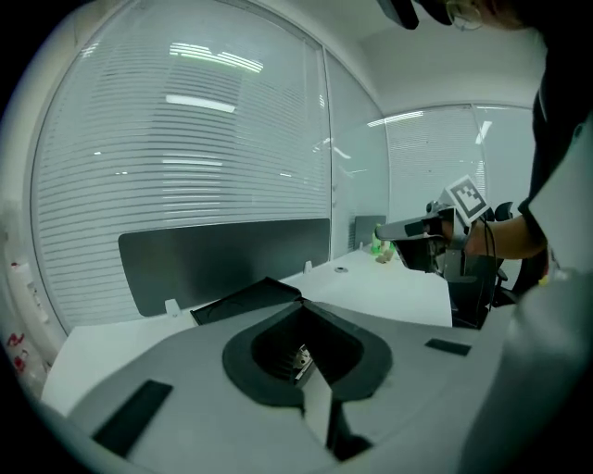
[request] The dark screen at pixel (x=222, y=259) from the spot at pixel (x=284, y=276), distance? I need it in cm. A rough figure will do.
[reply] approximately 26 centimeters
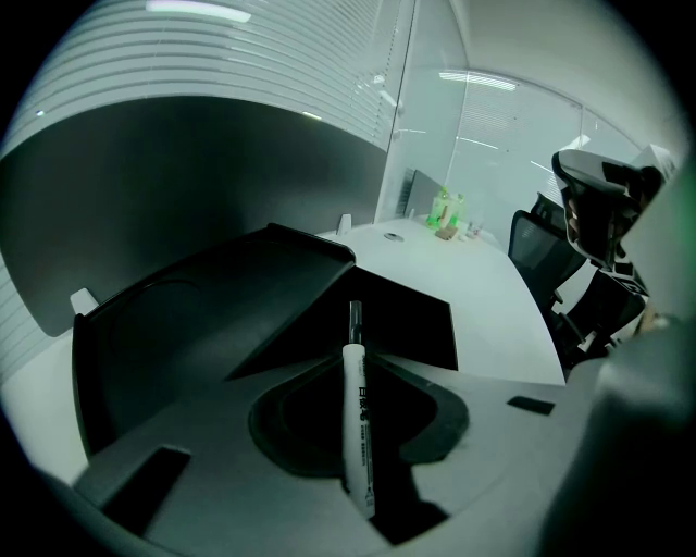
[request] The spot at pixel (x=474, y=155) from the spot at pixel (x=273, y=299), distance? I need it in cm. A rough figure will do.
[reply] approximately 188 centimeters
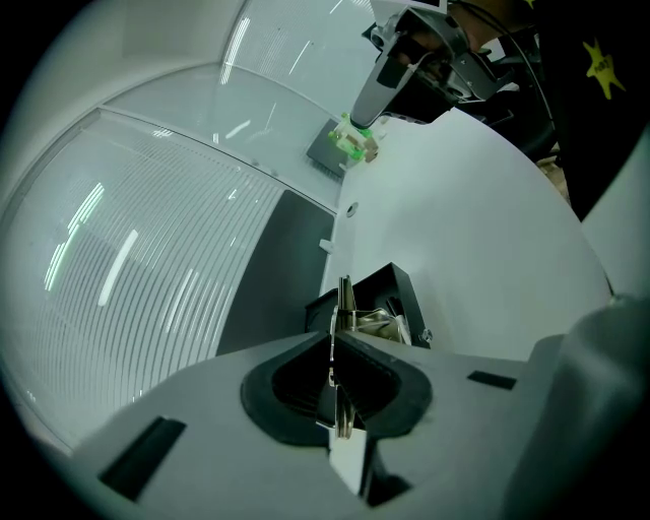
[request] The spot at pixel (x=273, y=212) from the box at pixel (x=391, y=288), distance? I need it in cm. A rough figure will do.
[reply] approximately 43 centimeters
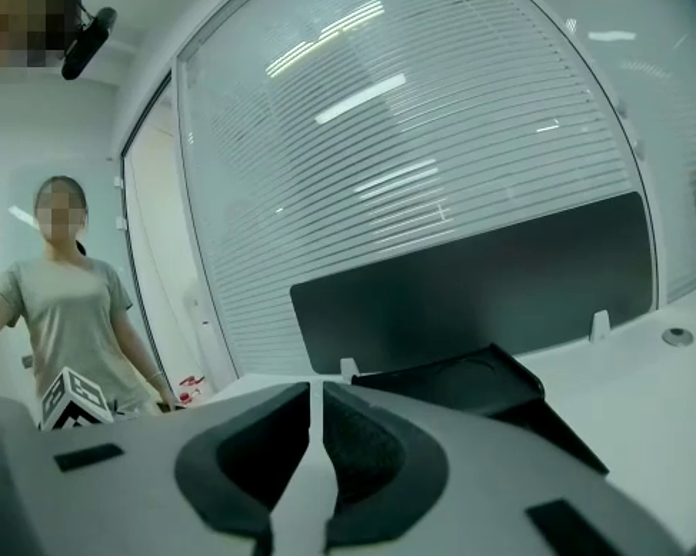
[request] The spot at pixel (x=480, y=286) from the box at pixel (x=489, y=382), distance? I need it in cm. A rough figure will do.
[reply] approximately 18 centimeters
